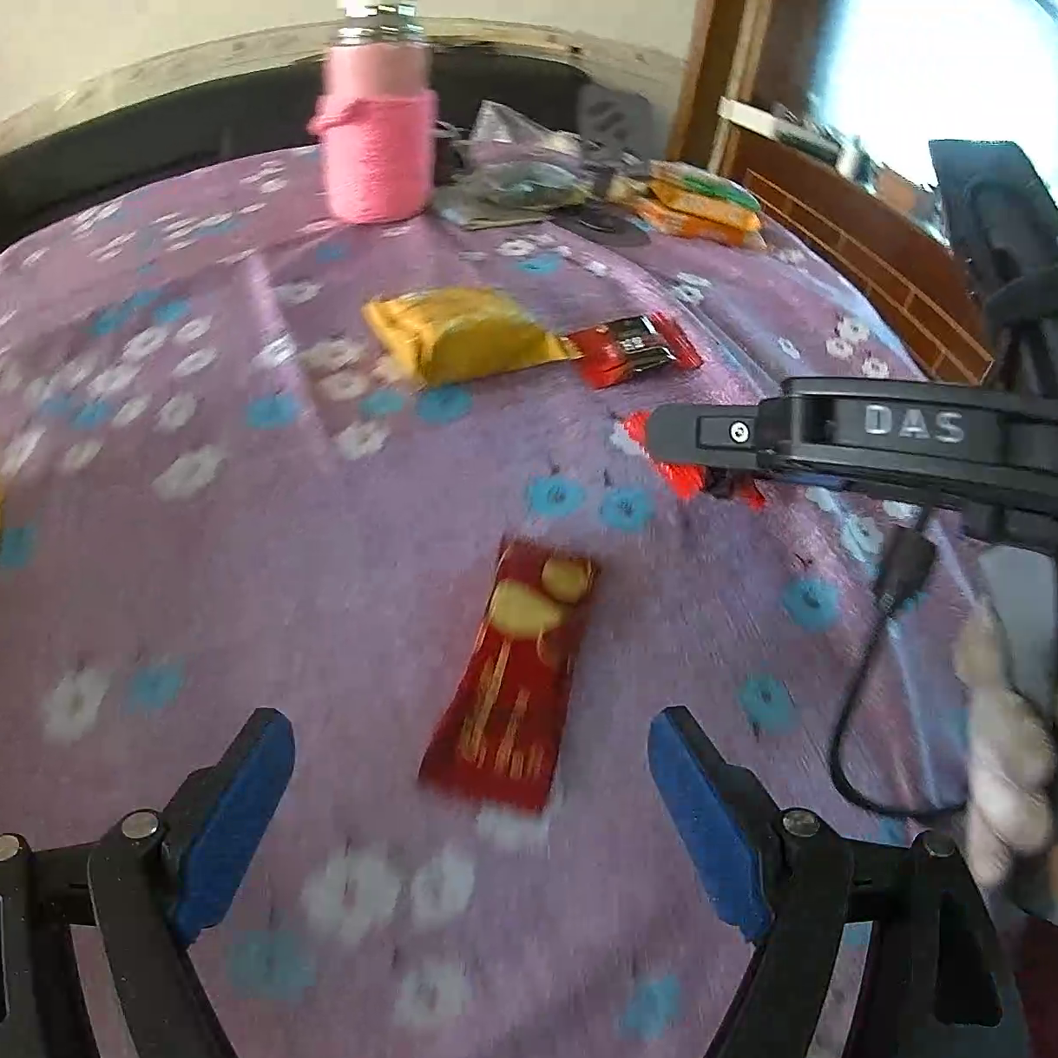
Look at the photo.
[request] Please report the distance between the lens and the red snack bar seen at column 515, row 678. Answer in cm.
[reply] Roughly 14.8 centimeters from the viewpoint.
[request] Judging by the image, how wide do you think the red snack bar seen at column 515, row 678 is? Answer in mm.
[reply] About 30 millimeters, judging by the image.
